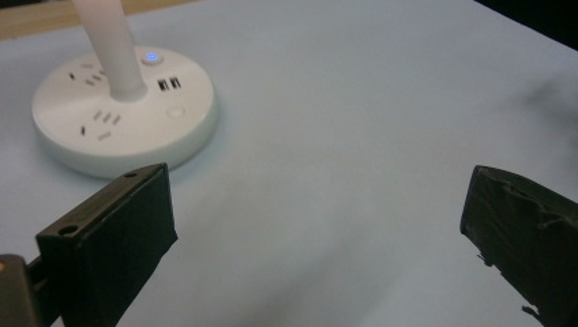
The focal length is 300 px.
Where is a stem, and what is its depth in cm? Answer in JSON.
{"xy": [109, 47], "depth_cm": 16.9}
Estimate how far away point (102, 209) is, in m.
0.07
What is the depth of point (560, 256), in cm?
6.0
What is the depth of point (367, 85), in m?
0.30
